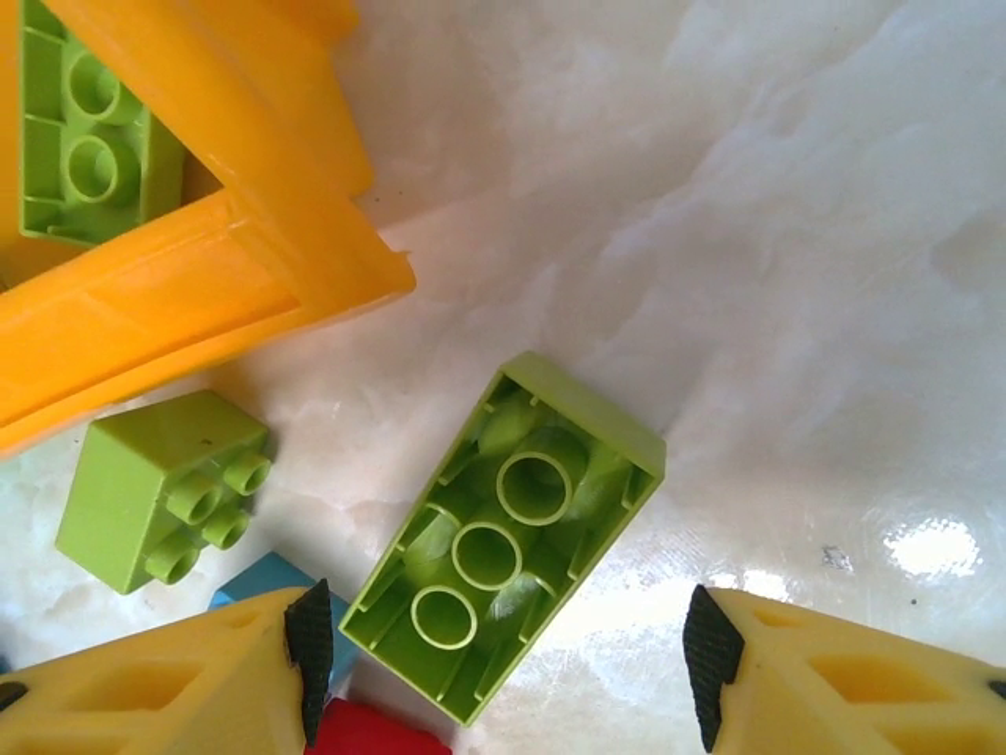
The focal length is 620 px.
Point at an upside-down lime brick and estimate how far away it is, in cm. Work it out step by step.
Position in the image: (503, 557)
Opposite edges: (429, 482), (574, 590)
Size in pixels = √((574 − 429)² + (590 − 482)²) = 181 px
Physical size ≈ 3.0 cm
Depth = focal length × physical size / size in pixels = 620 × 3.0 / 181 = 10.3 cm
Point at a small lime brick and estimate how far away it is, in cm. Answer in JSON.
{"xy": [165, 488], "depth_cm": 11.6}
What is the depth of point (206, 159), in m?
0.074
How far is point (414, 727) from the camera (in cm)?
14.8
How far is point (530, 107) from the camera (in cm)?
11.4
